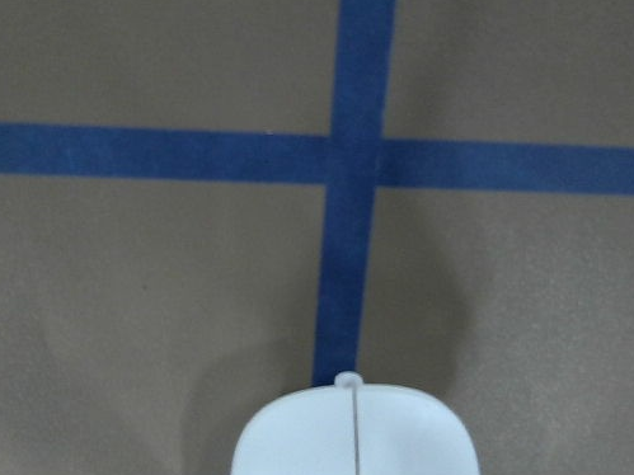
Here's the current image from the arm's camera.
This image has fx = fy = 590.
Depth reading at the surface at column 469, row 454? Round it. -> ~13 cm
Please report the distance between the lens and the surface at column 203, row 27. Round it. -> ~11 cm
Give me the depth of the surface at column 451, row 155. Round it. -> ~12 cm
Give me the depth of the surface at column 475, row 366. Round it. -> ~14 cm
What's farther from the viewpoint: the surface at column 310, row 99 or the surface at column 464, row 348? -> The surface at column 464, row 348
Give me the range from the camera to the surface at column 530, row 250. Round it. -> ~13 cm
